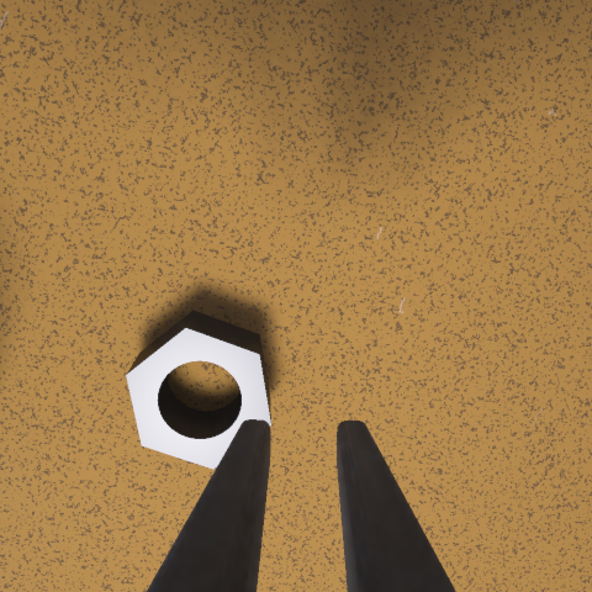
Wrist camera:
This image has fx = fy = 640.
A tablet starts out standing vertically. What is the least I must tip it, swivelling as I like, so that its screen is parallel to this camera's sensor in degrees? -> 76
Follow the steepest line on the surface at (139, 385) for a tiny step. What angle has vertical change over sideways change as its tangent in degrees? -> 0
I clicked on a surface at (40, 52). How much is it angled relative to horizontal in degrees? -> 0
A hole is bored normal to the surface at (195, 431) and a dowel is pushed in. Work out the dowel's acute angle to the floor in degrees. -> 0
